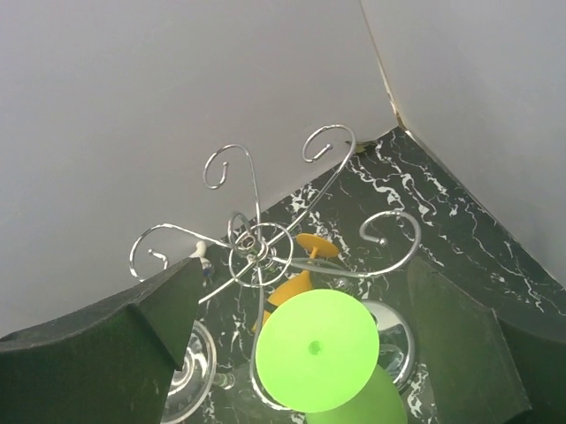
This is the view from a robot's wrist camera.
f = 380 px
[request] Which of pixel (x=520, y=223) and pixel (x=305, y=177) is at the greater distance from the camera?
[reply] Pixel (x=305, y=177)
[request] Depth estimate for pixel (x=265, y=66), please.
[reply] Around 59.7 cm
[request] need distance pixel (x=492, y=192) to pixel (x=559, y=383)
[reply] Around 52.7 cm
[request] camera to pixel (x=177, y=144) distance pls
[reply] Around 64.0 cm
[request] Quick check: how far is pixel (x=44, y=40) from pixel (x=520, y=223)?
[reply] Around 64.9 cm
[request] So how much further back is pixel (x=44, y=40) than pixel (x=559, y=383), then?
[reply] Around 42.9 cm
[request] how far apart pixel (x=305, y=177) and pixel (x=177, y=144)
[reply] Around 26.0 cm
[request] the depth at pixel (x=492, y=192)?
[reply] Around 51.8 cm
